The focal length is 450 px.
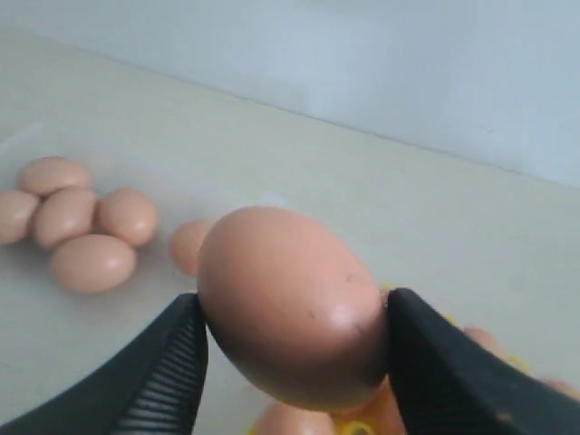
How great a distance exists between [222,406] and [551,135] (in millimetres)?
458

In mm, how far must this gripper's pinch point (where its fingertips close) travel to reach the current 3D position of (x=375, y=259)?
280

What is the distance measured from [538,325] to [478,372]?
0.327m

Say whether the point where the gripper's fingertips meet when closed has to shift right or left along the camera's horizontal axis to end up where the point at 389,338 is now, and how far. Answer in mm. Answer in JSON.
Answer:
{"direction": "right", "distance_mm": 22}

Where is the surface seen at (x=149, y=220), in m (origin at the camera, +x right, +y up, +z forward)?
(-0.110, -0.016, 0.353)

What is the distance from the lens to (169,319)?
0.099 metres

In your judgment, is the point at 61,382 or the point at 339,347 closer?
the point at 339,347

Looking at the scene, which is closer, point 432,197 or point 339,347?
point 339,347

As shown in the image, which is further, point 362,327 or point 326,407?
point 362,327

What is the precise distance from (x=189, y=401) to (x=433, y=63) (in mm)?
406

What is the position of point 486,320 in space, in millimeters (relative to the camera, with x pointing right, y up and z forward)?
(154, -94, 352)

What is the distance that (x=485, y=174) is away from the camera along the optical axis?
472 mm

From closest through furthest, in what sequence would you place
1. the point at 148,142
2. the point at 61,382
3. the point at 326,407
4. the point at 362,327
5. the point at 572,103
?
the point at 326,407, the point at 362,327, the point at 61,382, the point at 572,103, the point at 148,142

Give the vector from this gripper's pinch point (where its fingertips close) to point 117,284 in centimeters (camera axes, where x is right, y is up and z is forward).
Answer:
(-12.6, -2.7, 20.6)

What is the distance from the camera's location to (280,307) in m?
0.094

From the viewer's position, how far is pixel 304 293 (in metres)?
0.094

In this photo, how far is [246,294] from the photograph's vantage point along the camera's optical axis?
97 millimetres

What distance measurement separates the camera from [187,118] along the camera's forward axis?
51.8cm

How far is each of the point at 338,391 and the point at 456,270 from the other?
1.121 feet

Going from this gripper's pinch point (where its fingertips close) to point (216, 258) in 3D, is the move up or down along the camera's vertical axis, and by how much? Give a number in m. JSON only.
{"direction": "up", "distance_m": 0.020}

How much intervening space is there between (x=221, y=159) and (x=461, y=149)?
256 mm

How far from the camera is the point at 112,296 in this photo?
35.1 centimetres

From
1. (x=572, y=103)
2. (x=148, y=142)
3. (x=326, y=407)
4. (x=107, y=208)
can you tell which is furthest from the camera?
(x=148, y=142)

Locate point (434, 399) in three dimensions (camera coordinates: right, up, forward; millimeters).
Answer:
(27, -36, 82)

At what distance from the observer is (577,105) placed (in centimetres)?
40.4

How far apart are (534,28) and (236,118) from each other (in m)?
0.306

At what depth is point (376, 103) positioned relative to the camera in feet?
1.580
